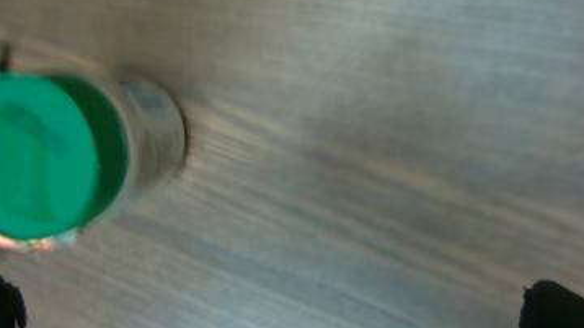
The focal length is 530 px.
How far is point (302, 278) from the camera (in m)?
0.264
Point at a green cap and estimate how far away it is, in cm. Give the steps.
Pixel: (41, 149)
Edge pixels: (39, 75), (39, 237)
Span in pixels = 237 - 75 = 162 px
Physical span ≈ 6.1 cm
Distance from the camera = focal length × physical span / span in pixels = 530 × 6.1 / 162 = 20.0 cm
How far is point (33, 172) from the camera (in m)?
0.198
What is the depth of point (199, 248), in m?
0.276
